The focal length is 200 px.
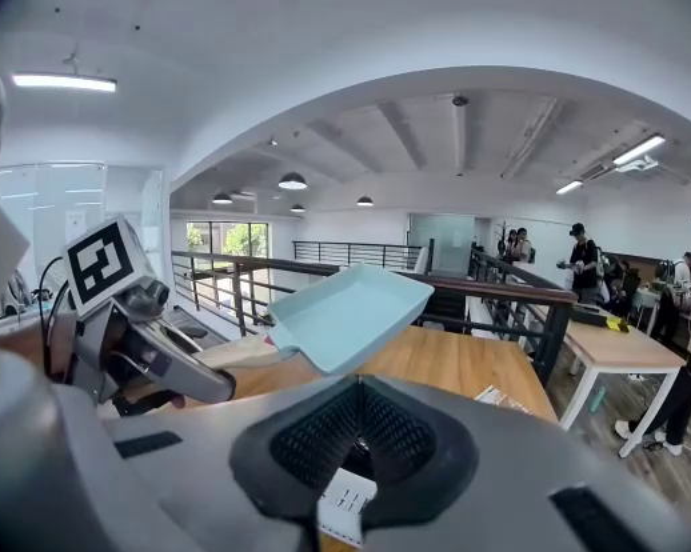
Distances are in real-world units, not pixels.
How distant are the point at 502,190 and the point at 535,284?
5.301m

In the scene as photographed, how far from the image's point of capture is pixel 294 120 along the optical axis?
133.8 cm

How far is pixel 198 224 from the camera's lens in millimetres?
4709

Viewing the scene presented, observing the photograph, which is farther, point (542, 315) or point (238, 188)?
point (238, 188)

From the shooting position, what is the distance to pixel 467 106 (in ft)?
7.953

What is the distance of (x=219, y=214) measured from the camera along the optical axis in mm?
4832

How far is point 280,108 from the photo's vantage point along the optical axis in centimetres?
124.4

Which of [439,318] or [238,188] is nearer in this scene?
[439,318]

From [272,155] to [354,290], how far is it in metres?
4.874

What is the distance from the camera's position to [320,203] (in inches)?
263.28

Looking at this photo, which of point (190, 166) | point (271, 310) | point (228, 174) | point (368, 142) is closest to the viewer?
point (271, 310)

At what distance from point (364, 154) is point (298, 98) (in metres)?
4.072

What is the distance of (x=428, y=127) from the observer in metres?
3.370

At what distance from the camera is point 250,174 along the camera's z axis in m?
5.015

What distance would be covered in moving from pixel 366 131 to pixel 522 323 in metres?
4.366

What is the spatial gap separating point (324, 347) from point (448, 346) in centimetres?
70.7

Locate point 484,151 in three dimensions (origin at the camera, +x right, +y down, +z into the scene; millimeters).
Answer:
(3279, -3007, 3685)

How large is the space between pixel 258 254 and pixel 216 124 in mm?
4811

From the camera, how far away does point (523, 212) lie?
4.302 m

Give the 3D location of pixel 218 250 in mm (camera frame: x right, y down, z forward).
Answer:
(-3597, -719, 5215)

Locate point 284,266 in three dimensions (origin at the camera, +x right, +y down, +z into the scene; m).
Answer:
(-0.456, -0.074, 1.490)

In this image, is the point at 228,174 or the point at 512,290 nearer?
the point at 512,290

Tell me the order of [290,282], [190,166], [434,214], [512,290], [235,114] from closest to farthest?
[512,290], [235,114], [190,166], [434,214], [290,282]
